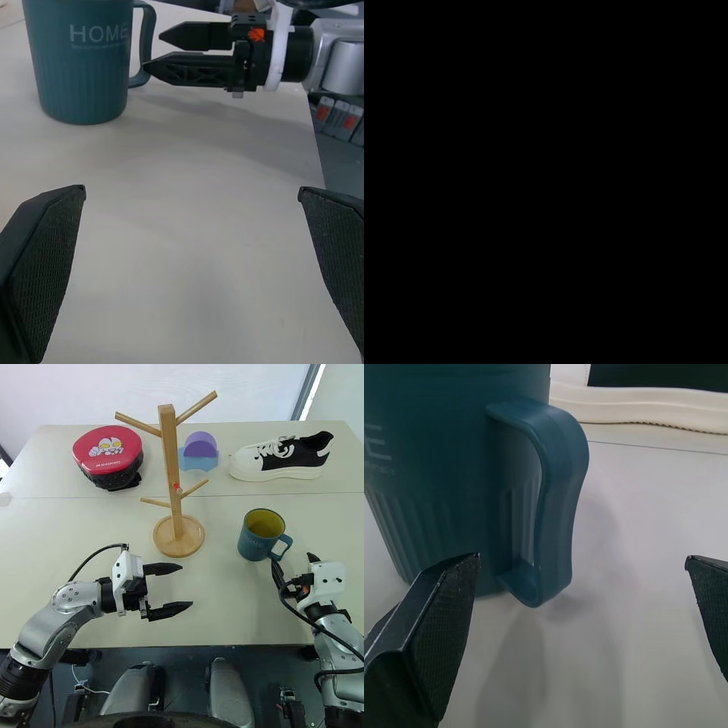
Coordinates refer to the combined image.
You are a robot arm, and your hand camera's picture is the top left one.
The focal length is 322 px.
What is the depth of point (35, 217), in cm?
7.2
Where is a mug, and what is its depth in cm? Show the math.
Pixel: (83, 57)
Edges: (30, 49), (130, 49)
Size in pixels = 130 - 30 = 100 px
Real size: about 7.2 cm
Distance from the camera = focal length * real size / size in pixels = 322 * 7.2 / 100 = 23.2 cm
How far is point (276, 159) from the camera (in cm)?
26.2
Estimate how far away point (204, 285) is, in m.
0.163
